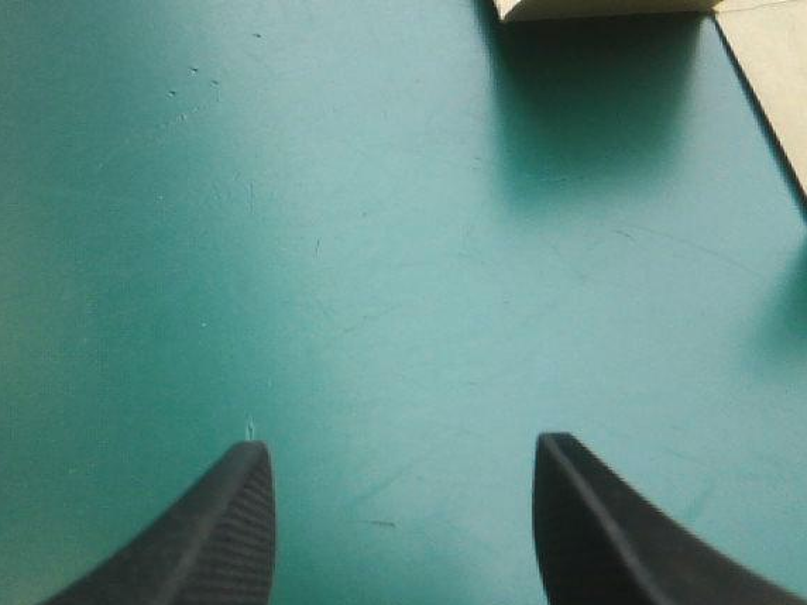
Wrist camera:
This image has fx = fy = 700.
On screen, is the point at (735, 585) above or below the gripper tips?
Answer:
below
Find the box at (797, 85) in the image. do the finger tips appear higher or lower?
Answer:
lower
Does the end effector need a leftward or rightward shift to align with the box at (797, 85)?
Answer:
right
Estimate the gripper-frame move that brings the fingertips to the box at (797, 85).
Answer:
161 mm to the right / 54 mm up / 193 mm forward
